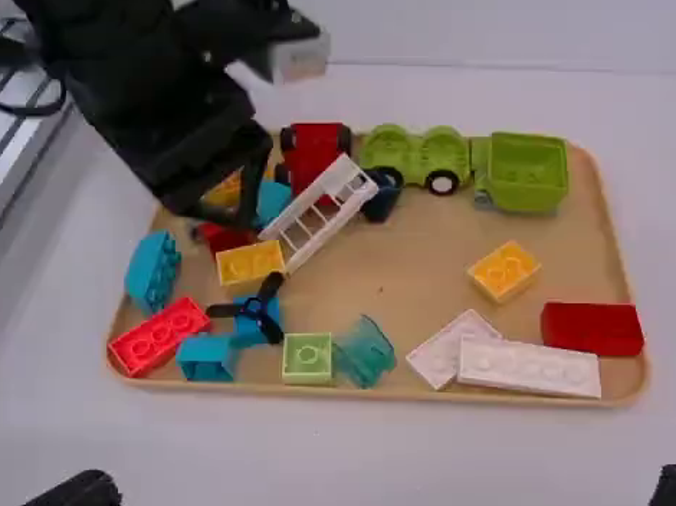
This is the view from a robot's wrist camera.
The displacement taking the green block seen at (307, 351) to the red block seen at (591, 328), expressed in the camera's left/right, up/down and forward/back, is 197 mm right, 15 mm up and 10 mm forward.
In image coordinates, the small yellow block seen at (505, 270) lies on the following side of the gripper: right.
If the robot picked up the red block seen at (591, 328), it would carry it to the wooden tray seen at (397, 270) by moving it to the left in the frame.
